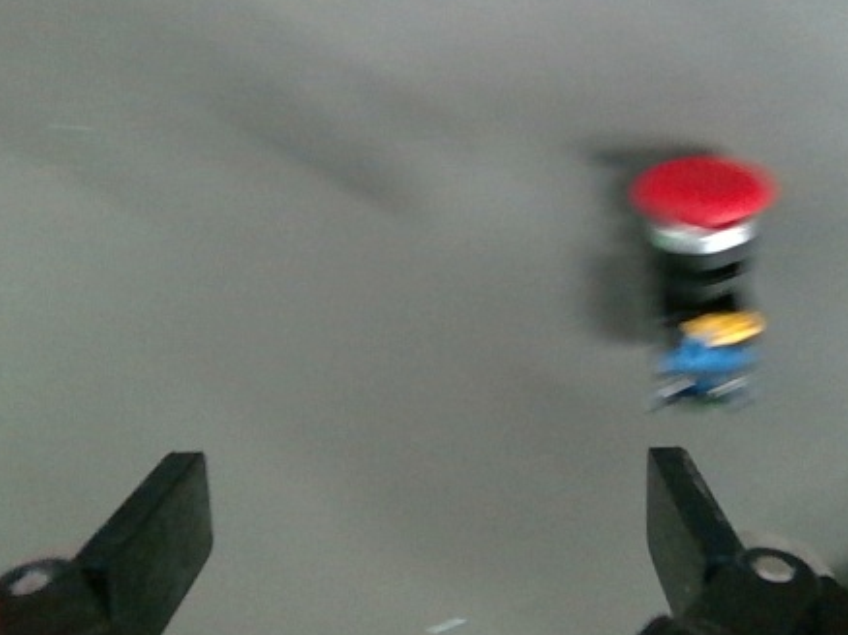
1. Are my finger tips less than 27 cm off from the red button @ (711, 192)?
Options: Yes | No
Yes
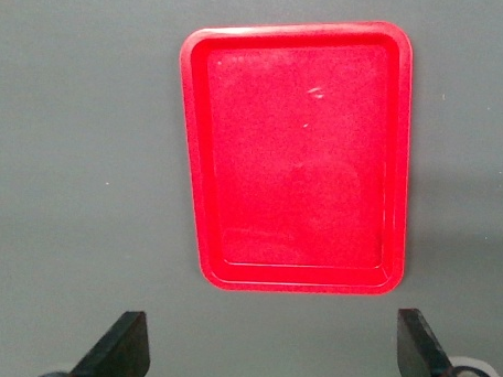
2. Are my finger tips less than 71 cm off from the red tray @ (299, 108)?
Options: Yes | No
Yes
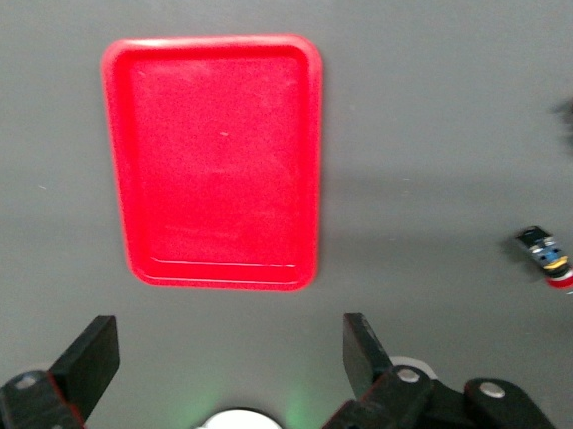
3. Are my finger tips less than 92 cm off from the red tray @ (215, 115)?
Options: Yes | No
Yes
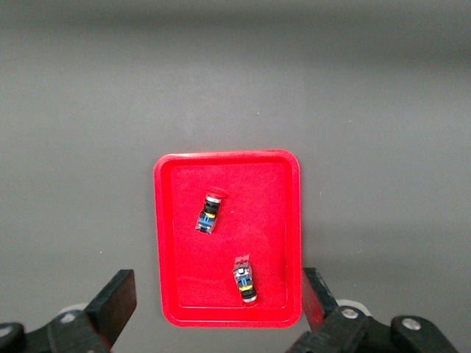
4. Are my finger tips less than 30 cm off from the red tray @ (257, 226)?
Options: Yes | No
No
